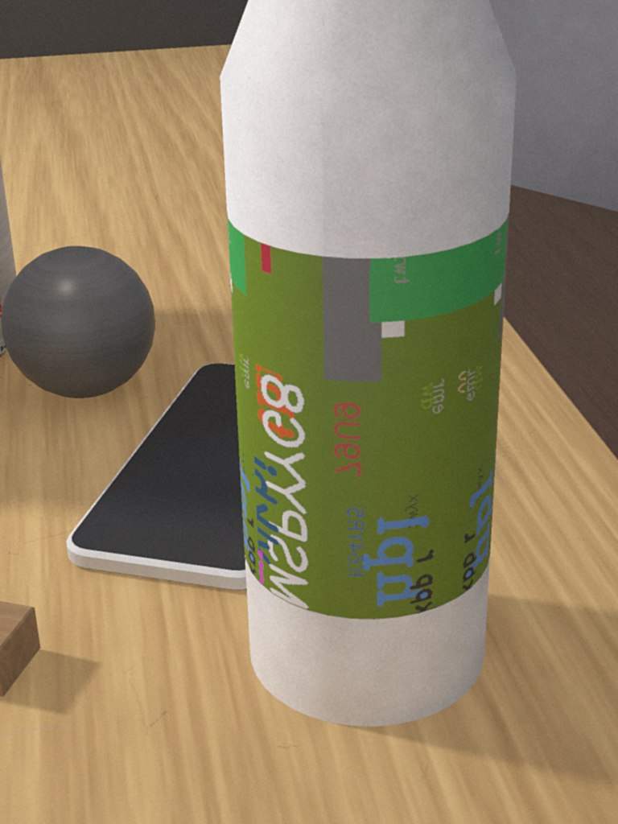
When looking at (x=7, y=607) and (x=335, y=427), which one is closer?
(x=335, y=427)

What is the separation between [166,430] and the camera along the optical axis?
538mm

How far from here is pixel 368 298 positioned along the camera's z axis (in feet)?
1.066

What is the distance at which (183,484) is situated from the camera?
500mm

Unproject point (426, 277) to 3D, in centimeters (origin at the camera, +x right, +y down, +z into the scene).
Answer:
(2.9, -3.4, 32.5)

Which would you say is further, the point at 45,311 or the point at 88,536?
the point at 45,311

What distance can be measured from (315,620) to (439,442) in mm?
67

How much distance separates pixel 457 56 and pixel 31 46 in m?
0.929

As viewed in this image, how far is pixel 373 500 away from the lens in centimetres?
35.3

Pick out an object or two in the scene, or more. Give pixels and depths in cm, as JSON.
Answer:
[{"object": "ball", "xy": [78, 322], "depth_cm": 54.1}]

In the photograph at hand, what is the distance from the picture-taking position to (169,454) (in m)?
0.520

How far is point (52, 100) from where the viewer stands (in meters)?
1.033

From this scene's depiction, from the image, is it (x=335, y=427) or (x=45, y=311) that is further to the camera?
(x=45, y=311)

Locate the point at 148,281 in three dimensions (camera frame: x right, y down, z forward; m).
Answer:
(-0.086, -0.070, 0.700)

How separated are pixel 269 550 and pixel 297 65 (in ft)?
0.462

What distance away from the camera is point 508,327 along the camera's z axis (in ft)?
2.096

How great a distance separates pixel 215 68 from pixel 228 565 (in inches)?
29.41

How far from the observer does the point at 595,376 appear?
6.985 feet
